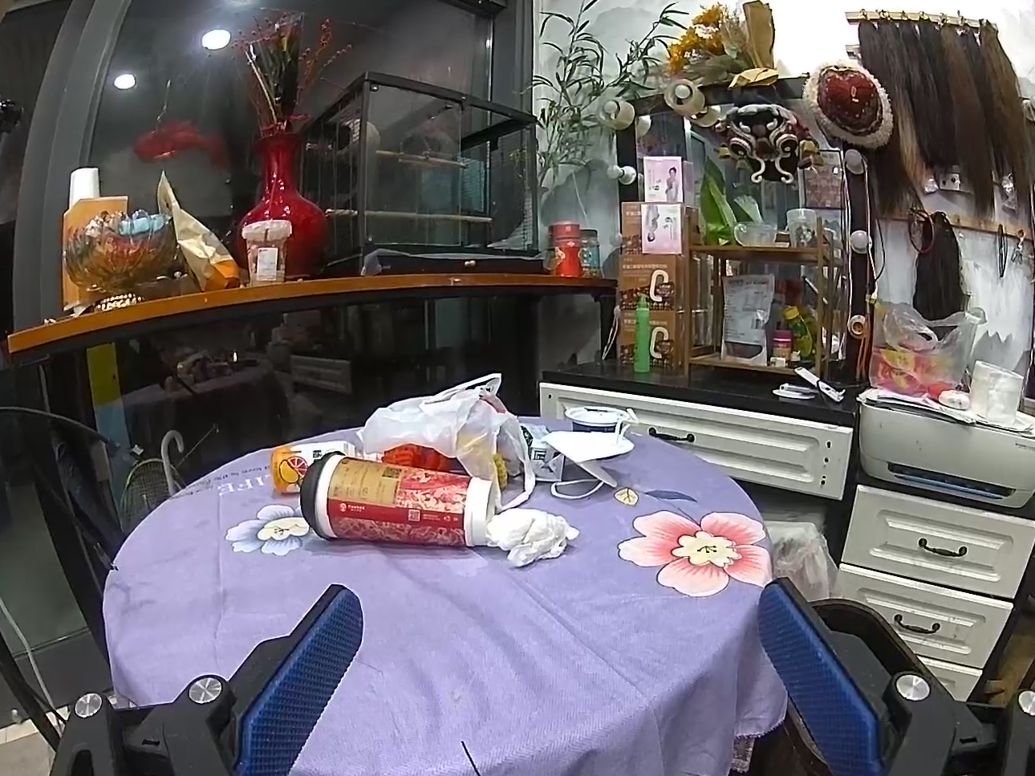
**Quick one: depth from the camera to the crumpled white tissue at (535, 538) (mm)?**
424 mm

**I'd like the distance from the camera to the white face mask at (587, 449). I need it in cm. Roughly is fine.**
56 cm

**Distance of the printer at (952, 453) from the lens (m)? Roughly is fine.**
0.68 m

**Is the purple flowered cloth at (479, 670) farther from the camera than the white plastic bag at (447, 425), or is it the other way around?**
the white plastic bag

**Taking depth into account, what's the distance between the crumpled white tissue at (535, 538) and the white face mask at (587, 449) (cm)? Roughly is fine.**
16 cm

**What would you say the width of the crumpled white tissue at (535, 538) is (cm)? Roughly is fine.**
5 cm

